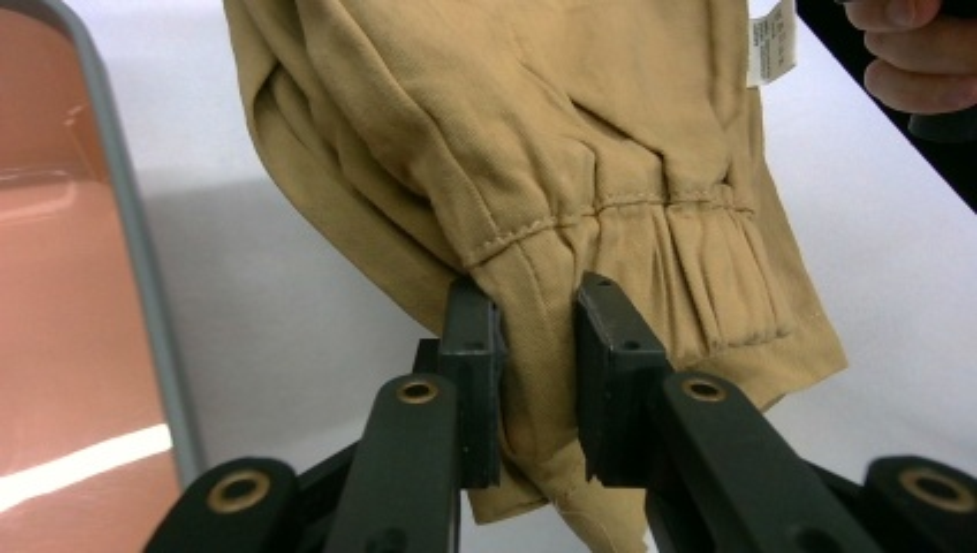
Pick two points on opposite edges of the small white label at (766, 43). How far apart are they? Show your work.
True size ≈ 1.5 cm
Edge pixels: (748, 43), (794, 45)
Size in the image = √((794 - 748)² + (45 - 43)²) = 46 px
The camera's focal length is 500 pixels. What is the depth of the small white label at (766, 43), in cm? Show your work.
Distance = focal length · true size / size in the image = 500 · 1.5 / 46 = 16.3 cm
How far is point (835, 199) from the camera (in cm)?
41.8
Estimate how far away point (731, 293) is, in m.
0.149
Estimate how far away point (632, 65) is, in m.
0.166
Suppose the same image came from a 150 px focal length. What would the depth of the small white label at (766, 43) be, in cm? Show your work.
Distance = focal length · true size / size in the image = 150 · 1.5 / 46 = 4.9 cm
